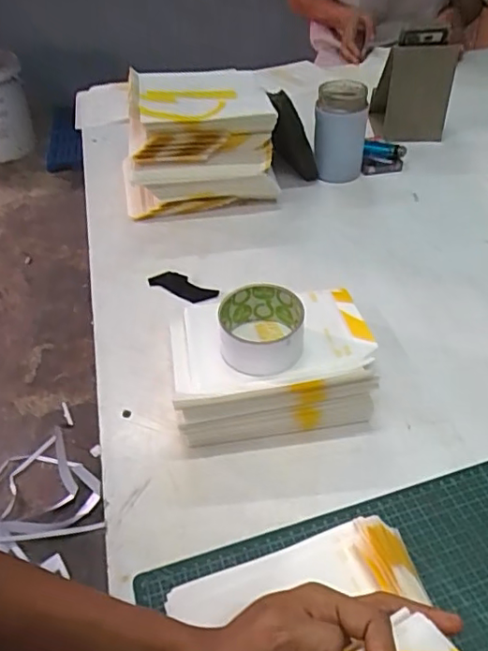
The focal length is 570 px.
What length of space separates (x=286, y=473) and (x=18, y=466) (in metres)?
1.057

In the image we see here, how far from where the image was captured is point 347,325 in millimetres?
591

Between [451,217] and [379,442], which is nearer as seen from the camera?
[379,442]

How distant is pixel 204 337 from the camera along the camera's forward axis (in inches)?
22.38

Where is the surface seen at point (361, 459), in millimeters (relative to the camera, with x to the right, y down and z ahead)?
(106, 121, 516)

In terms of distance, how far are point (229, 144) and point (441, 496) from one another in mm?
558

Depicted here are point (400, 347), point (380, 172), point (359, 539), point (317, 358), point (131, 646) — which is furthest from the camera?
point (380, 172)

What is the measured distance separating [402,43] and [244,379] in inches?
26.82

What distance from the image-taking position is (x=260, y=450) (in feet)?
1.737

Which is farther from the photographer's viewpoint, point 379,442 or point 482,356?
point 482,356

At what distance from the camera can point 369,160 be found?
955mm

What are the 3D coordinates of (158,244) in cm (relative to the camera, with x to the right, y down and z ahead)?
(-12.1, -11.5, 80.1)

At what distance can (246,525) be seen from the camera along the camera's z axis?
467 millimetres

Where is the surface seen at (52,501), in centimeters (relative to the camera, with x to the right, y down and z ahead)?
(-43.4, 40.0, 128.2)

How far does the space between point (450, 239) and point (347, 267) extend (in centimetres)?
15.5

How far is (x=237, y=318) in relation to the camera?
0.599 meters

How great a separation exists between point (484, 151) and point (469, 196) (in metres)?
0.157

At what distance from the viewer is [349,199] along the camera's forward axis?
87.3 cm

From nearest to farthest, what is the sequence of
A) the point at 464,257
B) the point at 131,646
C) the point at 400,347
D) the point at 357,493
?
1. the point at 131,646
2. the point at 357,493
3. the point at 400,347
4. the point at 464,257

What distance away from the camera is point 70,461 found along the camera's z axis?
1.354 meters

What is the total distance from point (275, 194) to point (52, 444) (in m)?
0.887

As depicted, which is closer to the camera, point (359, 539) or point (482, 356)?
point (359, 539)

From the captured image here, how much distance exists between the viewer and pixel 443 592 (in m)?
0.426
